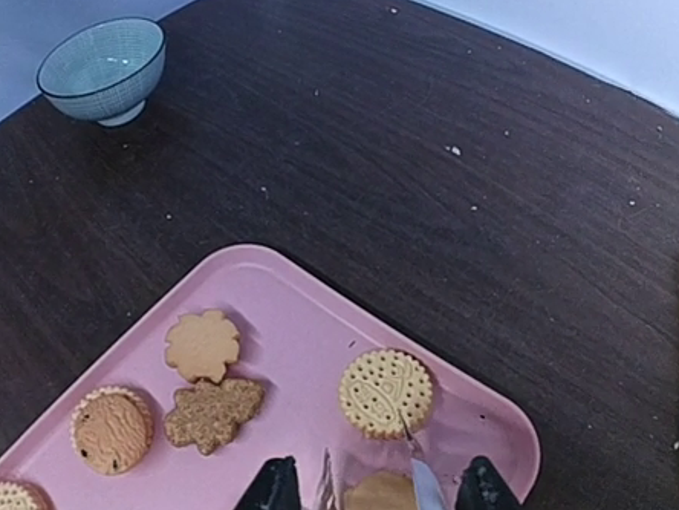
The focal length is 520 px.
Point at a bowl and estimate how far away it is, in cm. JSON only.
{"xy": [75, 80], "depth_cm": 38.8}
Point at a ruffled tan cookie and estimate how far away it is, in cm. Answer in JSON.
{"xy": [204, 343], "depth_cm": 26.1}
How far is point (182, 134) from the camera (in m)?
0.392
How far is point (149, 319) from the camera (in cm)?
27.3
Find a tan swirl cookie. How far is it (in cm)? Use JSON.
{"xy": [384, 386], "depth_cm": 25.2}
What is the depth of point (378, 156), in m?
0.376
